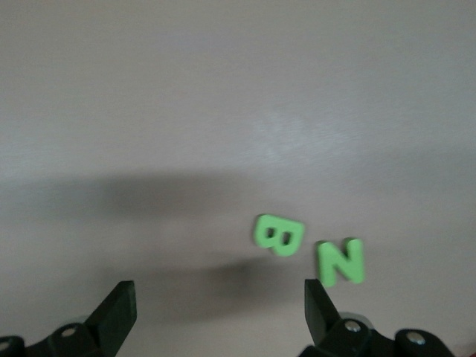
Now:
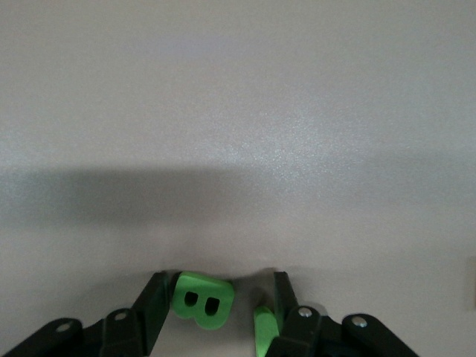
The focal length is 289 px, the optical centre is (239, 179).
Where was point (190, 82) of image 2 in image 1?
[265, 66]
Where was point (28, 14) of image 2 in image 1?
[143, 20]
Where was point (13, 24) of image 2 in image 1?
[132, 28]
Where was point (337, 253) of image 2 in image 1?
[381, 198]
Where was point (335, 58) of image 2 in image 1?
[376, 43]
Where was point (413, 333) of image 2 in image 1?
[443, 261]
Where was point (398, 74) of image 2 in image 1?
[428, 53]
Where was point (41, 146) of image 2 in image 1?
[154, 119]
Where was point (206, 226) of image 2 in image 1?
[279, 177]
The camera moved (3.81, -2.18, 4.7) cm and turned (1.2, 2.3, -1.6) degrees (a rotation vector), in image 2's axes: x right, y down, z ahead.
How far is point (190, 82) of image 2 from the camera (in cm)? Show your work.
Match in image 1: (265, 66)
Lens distortion: small
Corrected for the turn = (265, 66) rotated by (-1.2, -2.3, 1.6) degrees = (256, 74)
Disparity in x = 256 - 190 = 66 px
Pixels from centre = 256 - 239 = 17 px
Depth = (focal length * move right - pixels from centre * move ahead) / disparity = (289 * 3.81 - 17 * 4.7) / 66 = (1101.09 - 79.9) / 66 = 1021.19 / 66 = 15.5 cm
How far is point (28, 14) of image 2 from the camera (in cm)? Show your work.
Match in image 1: (143, 20)
Lens distortion: small
Corrected for the turn = (143, 20) rotated by (-1.2, -2.3, 1.6) degrees = (136, 23)
Disparity in x = 136 - 28 = 108 px
Pixels from centre = 136 - 239 = -103 px
Depth = (focal length * move right - pixels from centre * move ahead) / disparity = (289 * 3.81 - (-103) * 4.7) / 108 = (1101.09 - (-484.1)) / 108 = 1585.19 / 108 = 14.7 cm
